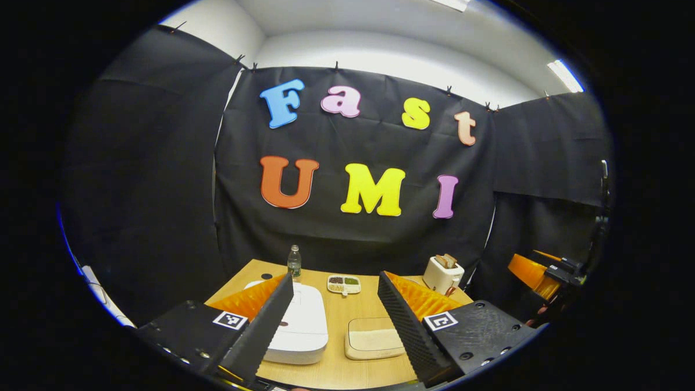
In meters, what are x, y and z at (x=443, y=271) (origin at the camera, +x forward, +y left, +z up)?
(0.666, -0.418, -0.371)

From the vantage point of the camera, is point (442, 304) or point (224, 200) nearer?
point (442, 304)

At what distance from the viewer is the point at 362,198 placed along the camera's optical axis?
101.2cm

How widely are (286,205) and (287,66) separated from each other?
1.045 m

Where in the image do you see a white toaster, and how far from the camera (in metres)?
(443, 273), 0.658 metres

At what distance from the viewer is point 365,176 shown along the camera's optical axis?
3.296 ft

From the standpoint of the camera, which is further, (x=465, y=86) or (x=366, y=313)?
(x=465, y=86)

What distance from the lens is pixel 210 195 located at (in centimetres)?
83.6

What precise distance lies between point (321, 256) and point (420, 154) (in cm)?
86.2

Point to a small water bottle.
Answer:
[293, 263]

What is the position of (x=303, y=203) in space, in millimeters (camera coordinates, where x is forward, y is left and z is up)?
(990, 240, -52)

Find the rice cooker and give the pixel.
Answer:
[300,330]

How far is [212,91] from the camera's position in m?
0.659

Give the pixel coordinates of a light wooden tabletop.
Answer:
(335, 321)

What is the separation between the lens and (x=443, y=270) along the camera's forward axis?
0.669 metres

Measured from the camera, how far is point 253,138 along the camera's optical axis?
0.909 metres

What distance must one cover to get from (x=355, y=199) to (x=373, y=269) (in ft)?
1.586

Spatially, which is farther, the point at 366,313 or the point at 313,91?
the point at 313,91

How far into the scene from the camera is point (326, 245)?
38.90 inches

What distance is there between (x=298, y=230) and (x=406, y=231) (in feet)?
1.957

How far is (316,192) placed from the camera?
99.2cm
